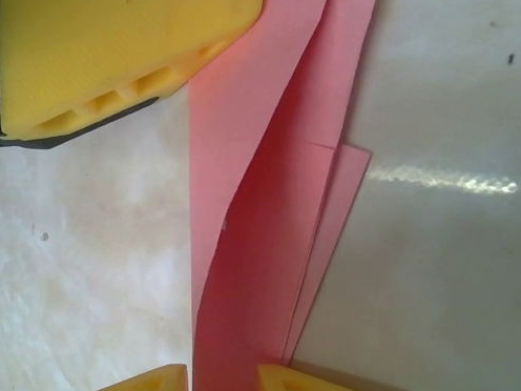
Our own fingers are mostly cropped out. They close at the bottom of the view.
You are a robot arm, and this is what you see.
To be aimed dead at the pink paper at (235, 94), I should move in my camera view up.
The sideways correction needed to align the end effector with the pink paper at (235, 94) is 0.3 cm to the right.
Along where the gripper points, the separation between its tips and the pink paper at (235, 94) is 2.6 cm.
